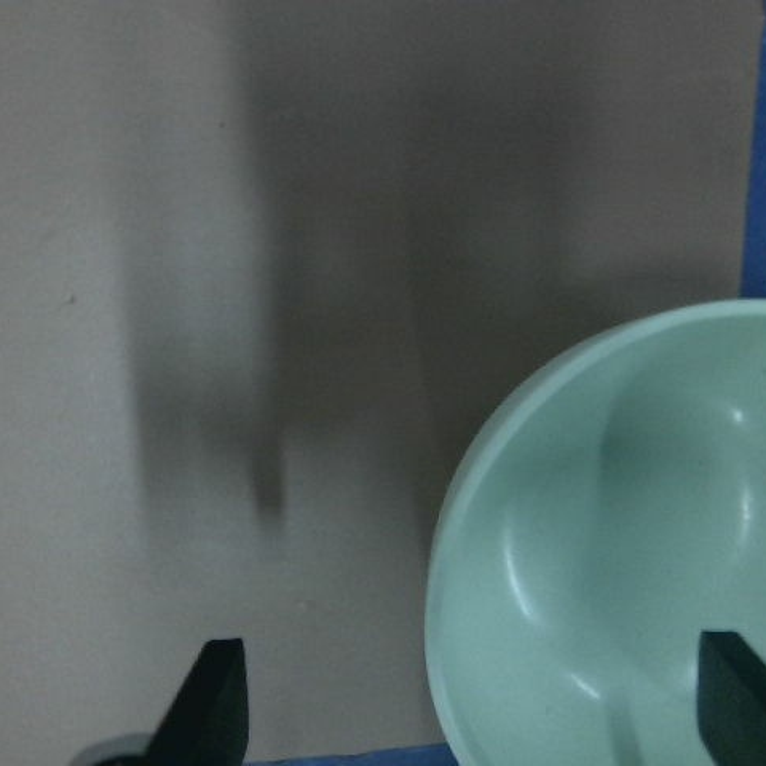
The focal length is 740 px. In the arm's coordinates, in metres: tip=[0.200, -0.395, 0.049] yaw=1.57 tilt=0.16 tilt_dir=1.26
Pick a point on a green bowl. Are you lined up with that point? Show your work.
Green bowl: pixel (704, 469)
Where the gripper would land: (426, 558)
Error right in the picture ≈ 0.080 m
Error up in the picture ≈ 0.023 m
Picture right, in the arm's axes = (cos(yaw), sin(yaw)) = (cos(1.57), sin(1.57)) = (0.001, 1.000)
Picture up, in the arm's axes = (-sin(yaw), cos(yaw)) = (-1.000, 0.001)
Move = error right · picture right + error up · picture up = 0.080 · (0.001, 1.000) + 0.023 · (-1.000, 0.001) = (-0.023, 0.080) m
Target = tip + move = (0.200, -0.395) + (-0.023, 0.080) = (0.177, -0.315) m
Distance to move = √((-0.023)² + 0.080²) = 0.083 m
Lined up (within 0.02 m)? 0.083 ≥ 0.02, so no
